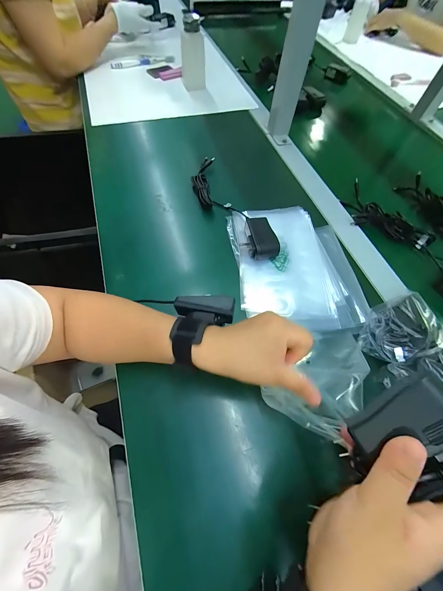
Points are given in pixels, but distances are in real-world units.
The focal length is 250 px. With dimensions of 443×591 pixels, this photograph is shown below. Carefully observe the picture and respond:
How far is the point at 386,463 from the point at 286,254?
30.8cm

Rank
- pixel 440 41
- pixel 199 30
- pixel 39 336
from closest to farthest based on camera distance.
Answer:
1. pixel 39 336
2. pixel 199 30
3. pixel 440 41

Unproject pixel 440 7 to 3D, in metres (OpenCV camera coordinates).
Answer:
(0.843, -1.108, 0.947)

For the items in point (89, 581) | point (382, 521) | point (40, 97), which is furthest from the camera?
point (40, 97)

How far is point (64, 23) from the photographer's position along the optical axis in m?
0.65

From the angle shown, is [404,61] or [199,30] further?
[404,61]

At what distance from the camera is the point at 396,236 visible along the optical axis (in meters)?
0.46

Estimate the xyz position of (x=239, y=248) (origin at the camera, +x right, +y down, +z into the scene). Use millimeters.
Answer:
(29, -76, 401)

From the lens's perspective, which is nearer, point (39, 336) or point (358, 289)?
point (39, 336)

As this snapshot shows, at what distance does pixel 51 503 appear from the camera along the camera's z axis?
0.17 metres

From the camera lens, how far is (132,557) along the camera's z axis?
0.885 feet

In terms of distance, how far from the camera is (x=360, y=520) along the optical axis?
0.505 feet

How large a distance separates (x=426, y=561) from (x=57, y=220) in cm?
93.8

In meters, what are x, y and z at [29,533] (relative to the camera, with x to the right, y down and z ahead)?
(-0.125, 0.154, 0.160)

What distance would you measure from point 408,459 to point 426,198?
1.839 ft

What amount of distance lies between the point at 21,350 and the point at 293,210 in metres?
0.45

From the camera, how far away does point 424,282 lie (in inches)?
18.33

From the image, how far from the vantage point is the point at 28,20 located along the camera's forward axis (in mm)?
549

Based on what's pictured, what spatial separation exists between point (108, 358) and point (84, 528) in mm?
146

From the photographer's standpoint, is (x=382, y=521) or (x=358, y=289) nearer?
(x=382, y=521)

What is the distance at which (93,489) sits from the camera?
0.704ft

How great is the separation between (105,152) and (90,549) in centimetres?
71.1

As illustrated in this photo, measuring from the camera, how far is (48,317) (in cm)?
24.3
